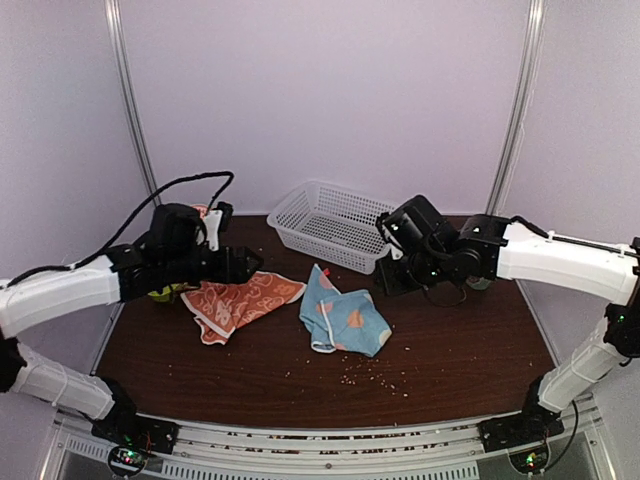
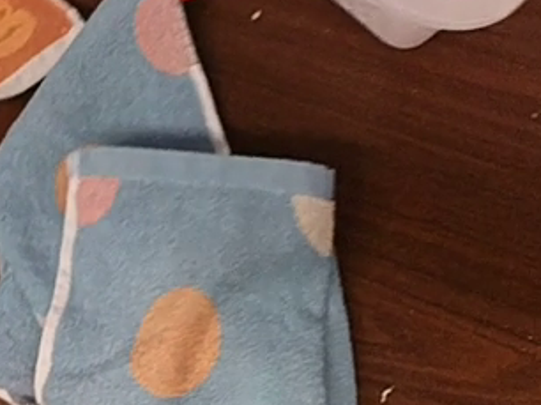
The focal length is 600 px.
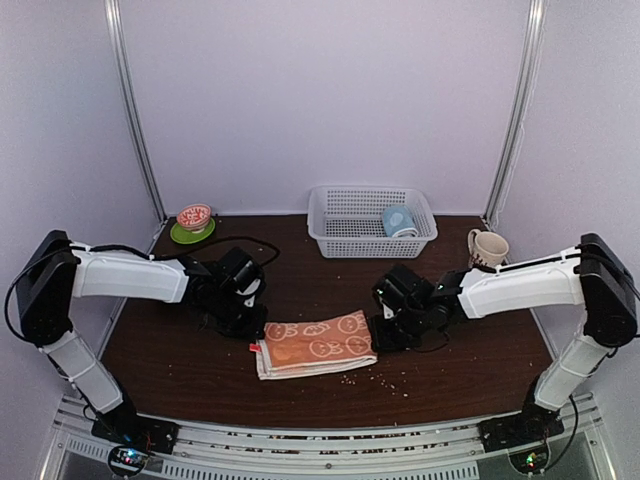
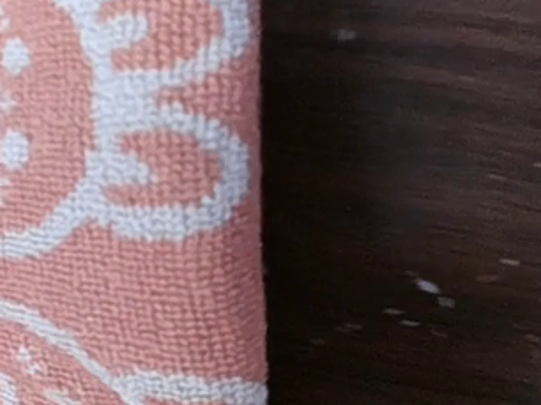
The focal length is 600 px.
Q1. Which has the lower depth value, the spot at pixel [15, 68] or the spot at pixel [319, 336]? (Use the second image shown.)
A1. That would be the spot at pixel [319, 336].

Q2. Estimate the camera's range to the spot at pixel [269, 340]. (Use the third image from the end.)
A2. Depth: 24.3 centimeters.

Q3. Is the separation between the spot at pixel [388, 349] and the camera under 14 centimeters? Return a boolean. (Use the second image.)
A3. False

